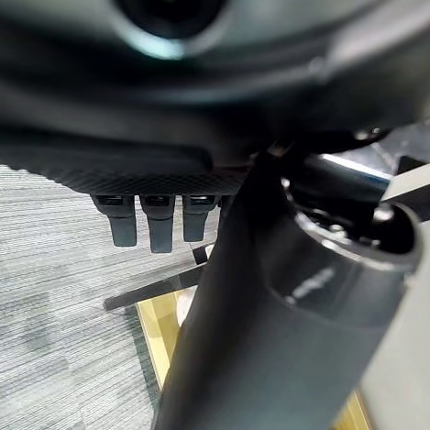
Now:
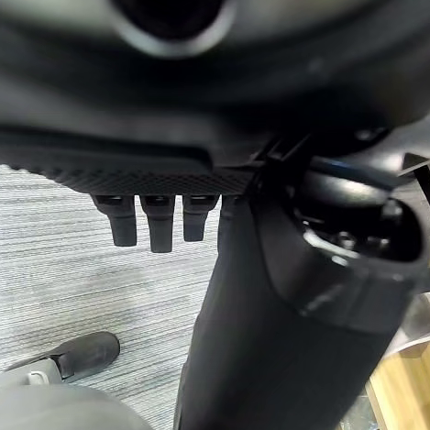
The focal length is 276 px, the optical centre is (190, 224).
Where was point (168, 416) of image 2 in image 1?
[19, 425]
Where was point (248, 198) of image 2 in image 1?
on the gripper
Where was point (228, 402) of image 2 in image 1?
on the gripper
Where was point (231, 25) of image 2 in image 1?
moved
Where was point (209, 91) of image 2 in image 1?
on the gripper
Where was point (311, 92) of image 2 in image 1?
on the gripper
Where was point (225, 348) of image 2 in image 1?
on the gripper
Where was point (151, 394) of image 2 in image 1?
out of view
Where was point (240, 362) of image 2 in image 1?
on the gripper
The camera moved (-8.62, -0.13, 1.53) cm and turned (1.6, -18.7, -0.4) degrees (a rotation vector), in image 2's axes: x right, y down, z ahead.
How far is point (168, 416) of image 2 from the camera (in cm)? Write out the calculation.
Same point in image 1: (19, 425)
Lens distortion: small
Corrected for the turn = (19, 425) rotated by (-1.6, 18.7, 0.4) degrees = (123, 409)
Parallax in x = 123 - 168 = -45 px
Pixels from centre = 123 - 190 = -67 px
Depth = (focal length × move right - pixels from centre × move ahead) / parallax = (276 × (-8.62) - (-67) × 1.53) / (-45) = (-2379.12 - (-102.51)) / (-45) = -2276.61 / (-45) = 50.6 cm
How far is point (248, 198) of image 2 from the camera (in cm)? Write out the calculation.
Same point in image 1: it moves with the camera, so can't triangulate
Depth ≈ 6.6 cm
